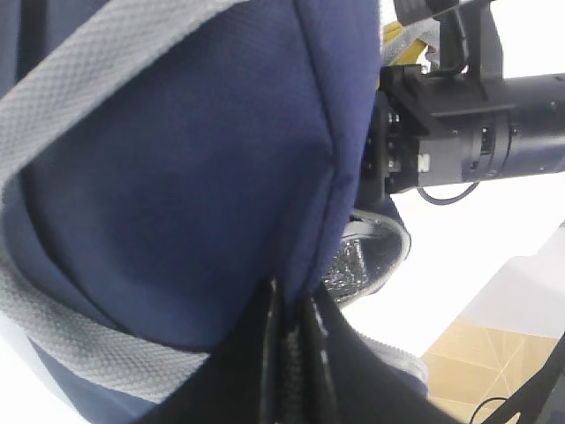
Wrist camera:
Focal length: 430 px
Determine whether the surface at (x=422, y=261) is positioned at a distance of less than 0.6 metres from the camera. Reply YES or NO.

YES

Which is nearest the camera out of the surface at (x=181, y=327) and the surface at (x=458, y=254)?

the surface at (x=181, y=327)

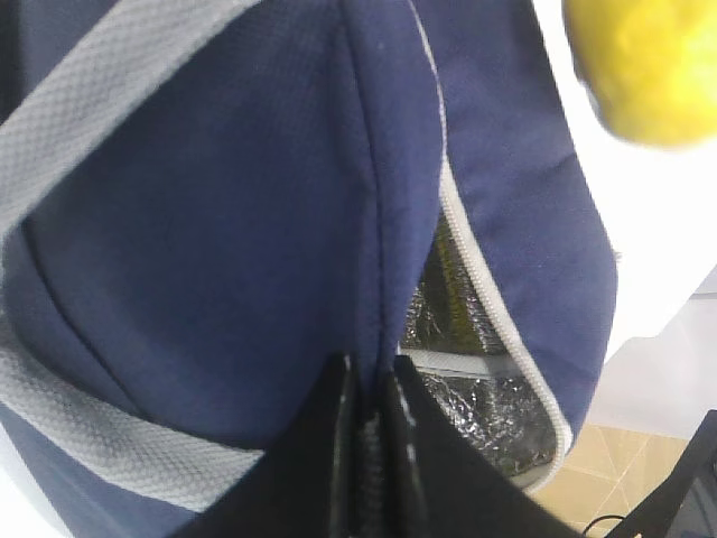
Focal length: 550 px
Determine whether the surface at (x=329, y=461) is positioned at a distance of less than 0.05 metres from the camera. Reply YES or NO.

NO

